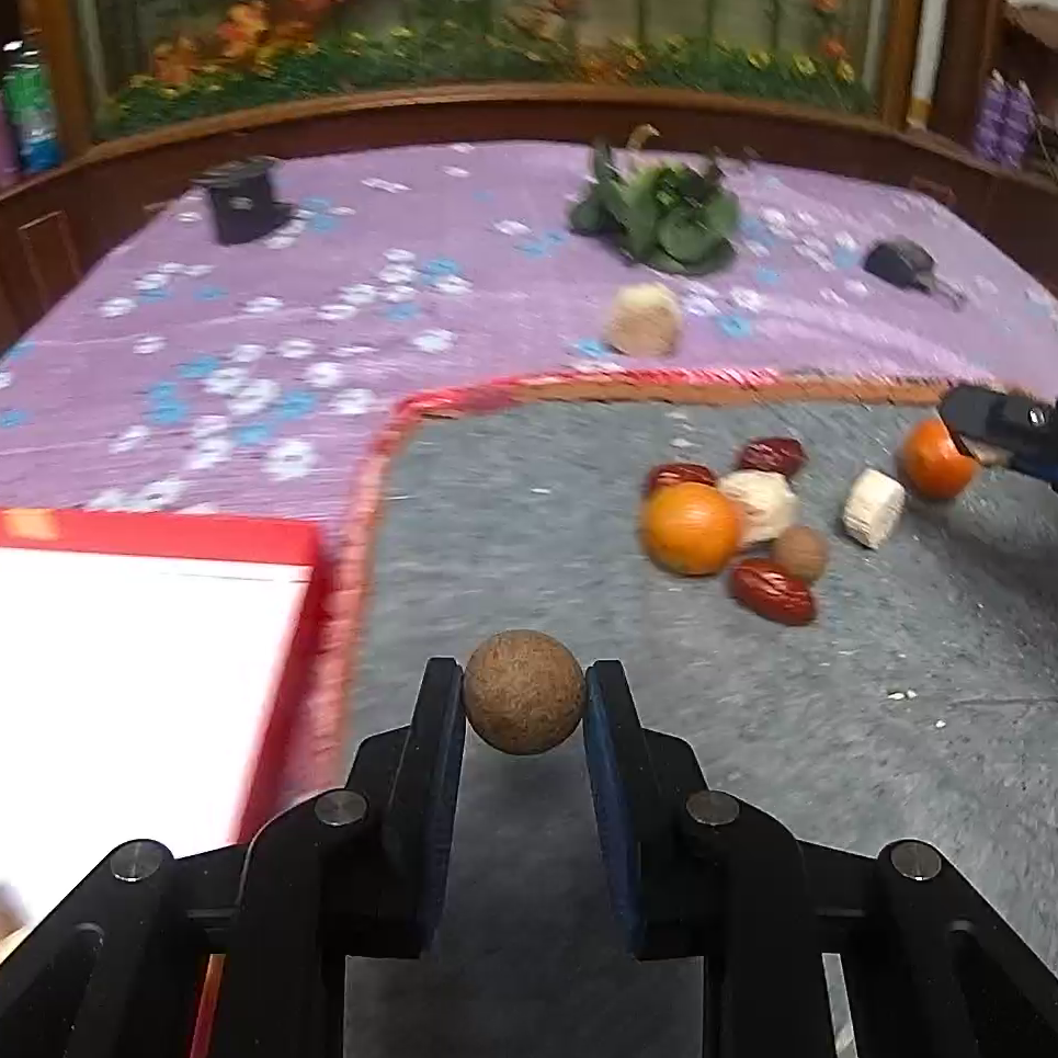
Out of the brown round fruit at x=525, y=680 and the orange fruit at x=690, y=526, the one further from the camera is the orange fruit.
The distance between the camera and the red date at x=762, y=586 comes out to 21 cm.
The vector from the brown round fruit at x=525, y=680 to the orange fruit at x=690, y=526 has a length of 12 cm.
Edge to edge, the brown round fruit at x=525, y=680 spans 2 cm.
